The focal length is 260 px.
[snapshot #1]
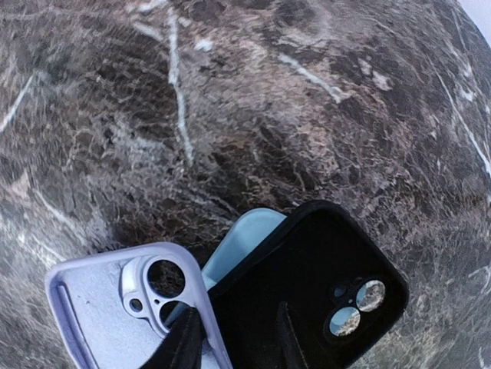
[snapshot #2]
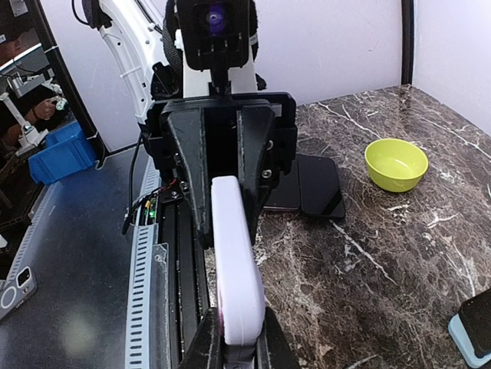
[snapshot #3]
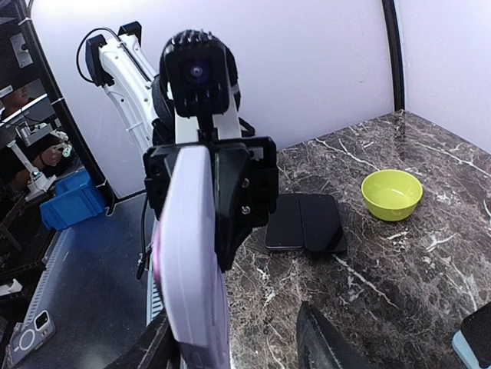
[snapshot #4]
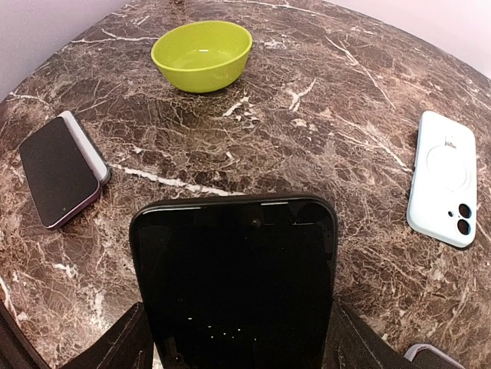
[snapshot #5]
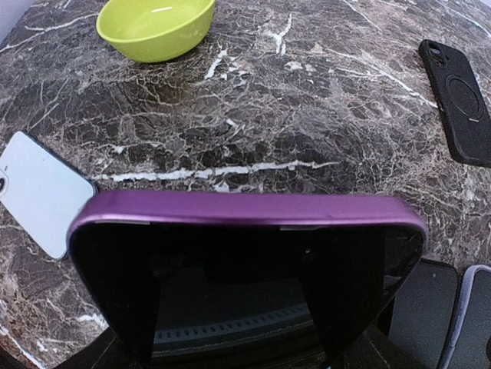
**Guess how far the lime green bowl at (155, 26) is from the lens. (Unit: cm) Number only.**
22.7

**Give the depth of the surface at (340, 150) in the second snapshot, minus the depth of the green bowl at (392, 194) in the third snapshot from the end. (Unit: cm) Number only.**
6.7

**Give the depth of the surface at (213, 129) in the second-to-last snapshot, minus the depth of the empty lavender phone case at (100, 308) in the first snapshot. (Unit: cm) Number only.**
16.4

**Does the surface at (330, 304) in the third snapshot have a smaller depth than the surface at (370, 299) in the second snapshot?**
no

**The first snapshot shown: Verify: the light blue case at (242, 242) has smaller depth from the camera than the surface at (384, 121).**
yes

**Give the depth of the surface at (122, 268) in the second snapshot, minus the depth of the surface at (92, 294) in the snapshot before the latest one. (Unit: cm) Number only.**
21.4

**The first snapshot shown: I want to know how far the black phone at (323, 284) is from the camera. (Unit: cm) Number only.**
10.5

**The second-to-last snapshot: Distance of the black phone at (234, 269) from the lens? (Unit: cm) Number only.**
8.7

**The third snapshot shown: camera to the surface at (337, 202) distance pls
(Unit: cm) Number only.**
49.5

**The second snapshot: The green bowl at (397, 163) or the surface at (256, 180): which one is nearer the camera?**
surface at (256, 180)

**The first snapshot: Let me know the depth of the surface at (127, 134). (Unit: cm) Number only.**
12.0

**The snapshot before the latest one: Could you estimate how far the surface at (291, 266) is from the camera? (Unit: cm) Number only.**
8.7

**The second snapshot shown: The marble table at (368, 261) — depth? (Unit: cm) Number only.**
31.8

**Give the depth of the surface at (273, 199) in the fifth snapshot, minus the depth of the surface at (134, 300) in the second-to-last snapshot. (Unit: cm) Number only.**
-13.4

